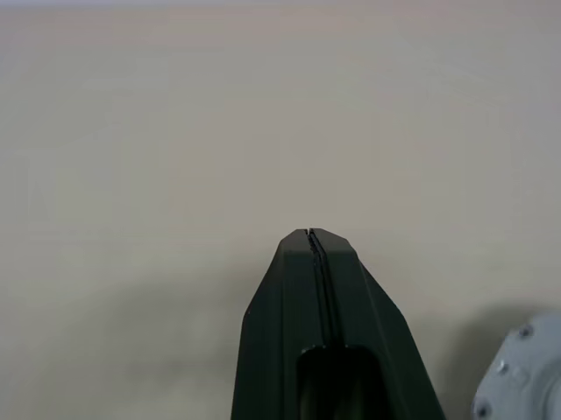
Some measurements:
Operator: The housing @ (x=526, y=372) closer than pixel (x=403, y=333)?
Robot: No.
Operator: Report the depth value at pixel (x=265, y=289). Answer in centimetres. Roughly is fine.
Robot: 7 centimetres or so.
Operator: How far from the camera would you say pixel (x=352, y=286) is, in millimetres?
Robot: Roughly 65 millimetres.
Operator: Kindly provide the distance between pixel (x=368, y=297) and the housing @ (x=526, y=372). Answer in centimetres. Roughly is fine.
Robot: 12 centimetres
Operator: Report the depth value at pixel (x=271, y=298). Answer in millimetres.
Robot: I'd say 66 millimetres.
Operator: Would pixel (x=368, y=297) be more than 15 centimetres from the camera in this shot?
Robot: No.
